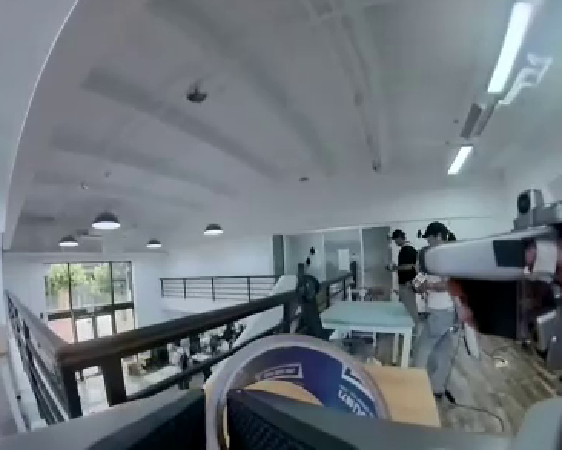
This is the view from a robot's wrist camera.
further back: pixel [301, 197] or pixel [376, 160] - pixel [301, 197]
camera depth of pixel [56, 112] - 0.95 m
depth to pixel [241, 79] - 2.99 m
pixel [29, 172] camera depth - 1.35 m
pixel [48, 165] distance from viewpoint - 3.19 m
pixel [128, 181] distance from viewpoint - 4.98 m
